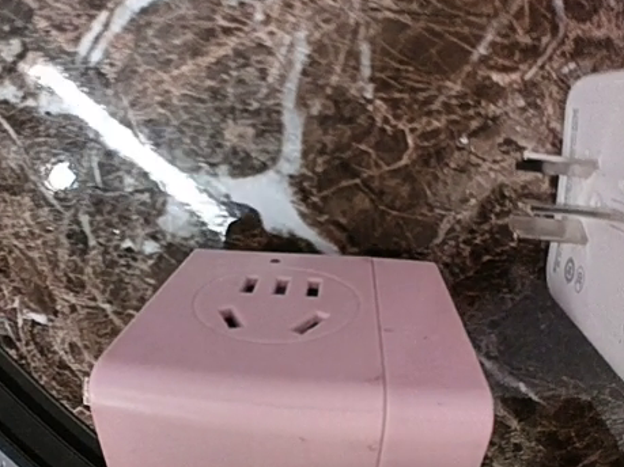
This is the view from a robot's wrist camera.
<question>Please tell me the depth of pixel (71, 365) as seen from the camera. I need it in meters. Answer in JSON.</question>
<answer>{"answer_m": 0.144}</answer>
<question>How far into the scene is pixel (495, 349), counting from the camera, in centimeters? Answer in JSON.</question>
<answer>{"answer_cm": 12.3}</answer>
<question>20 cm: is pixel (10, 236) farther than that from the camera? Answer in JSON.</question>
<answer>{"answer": false}</answer>
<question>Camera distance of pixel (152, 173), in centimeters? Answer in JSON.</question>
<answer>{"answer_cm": 12.3}</answer>
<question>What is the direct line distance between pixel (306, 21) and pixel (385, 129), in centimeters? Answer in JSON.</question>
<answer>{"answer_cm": 3.4}</answer>
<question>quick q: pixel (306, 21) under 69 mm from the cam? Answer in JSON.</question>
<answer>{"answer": false}</answer>
